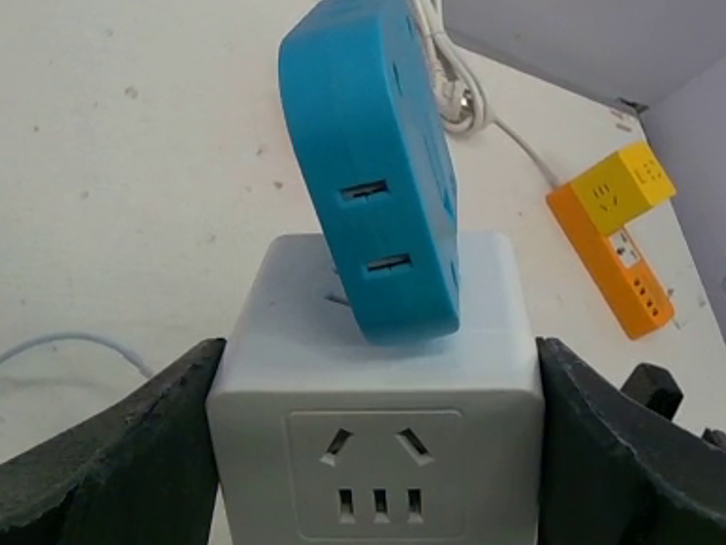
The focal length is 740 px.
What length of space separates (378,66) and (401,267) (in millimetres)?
31

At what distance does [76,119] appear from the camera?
431mm

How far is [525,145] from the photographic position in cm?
69.5

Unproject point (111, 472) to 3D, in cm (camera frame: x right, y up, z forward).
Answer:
(-3.0, -2.4, 9.3)

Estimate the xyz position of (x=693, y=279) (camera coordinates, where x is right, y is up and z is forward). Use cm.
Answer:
(36.5, -0.8, 78.4)

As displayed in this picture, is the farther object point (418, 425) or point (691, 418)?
point (691, 418)

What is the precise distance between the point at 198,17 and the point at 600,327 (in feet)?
1.38

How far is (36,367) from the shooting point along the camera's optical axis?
14.31 inches

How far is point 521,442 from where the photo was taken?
0.12 meters

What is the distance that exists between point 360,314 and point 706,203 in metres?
0.86

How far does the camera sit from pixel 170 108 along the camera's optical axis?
1.551 feet

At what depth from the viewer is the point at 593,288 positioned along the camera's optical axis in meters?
0.66

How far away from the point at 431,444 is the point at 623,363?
22.19 inches

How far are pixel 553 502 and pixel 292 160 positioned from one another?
1.347 ft

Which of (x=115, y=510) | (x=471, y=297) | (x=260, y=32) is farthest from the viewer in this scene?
(x=260, y=32)

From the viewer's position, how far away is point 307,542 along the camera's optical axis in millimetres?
136

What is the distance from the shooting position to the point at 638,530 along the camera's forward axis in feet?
0.27

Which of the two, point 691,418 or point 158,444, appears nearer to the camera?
point 158,444

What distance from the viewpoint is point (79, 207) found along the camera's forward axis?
41.0cm

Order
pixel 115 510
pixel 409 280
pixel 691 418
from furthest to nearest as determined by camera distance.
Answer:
pixel 691 418, pixel 409 280, pixel 115 510

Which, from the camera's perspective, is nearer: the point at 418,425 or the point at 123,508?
the point at 123,508

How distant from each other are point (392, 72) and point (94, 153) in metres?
0.36

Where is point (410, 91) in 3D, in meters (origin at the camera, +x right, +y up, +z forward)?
(0.008, 0.030, 0.120)
